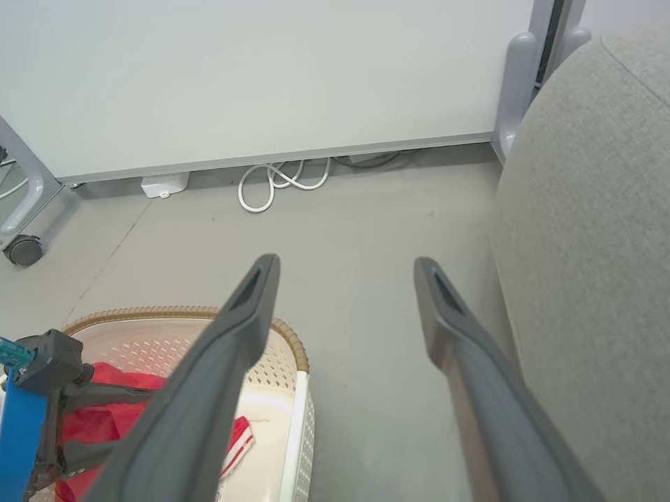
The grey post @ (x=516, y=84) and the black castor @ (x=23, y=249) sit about 0.957 meters from each other.
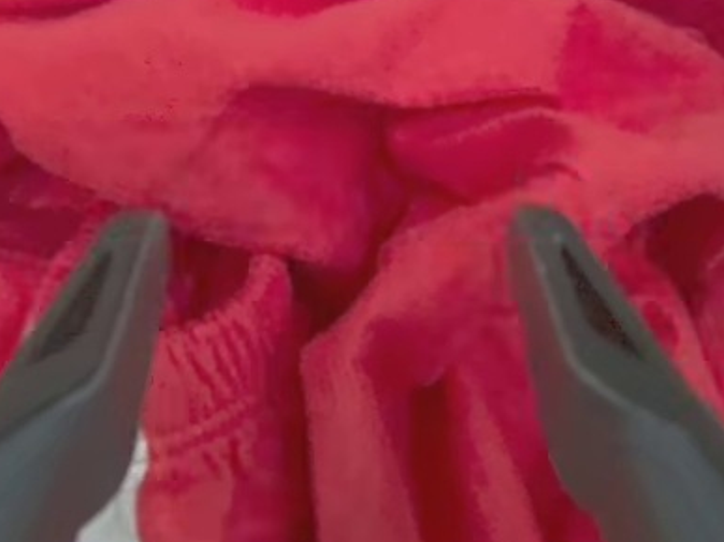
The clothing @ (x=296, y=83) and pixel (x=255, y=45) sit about 0.008 meters from each other.
